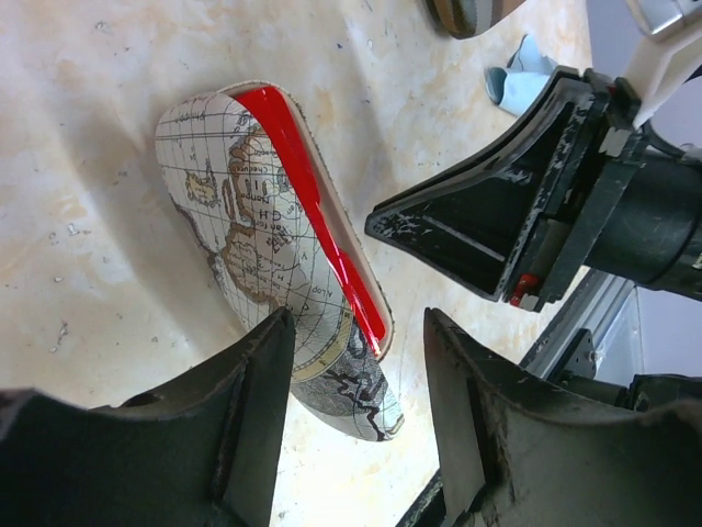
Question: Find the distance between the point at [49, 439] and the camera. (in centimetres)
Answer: About 3.9 cm from the camera.

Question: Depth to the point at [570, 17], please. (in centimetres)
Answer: I'd say 45.4 cm.

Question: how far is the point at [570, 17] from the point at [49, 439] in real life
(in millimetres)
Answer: 564 mm or so.

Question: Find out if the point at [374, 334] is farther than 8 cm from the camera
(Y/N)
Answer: Y

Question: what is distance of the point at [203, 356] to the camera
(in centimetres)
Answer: The depth is 19.6 cm.

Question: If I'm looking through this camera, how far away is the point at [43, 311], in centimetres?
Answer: It's roughly 15.4 cm from the lens.

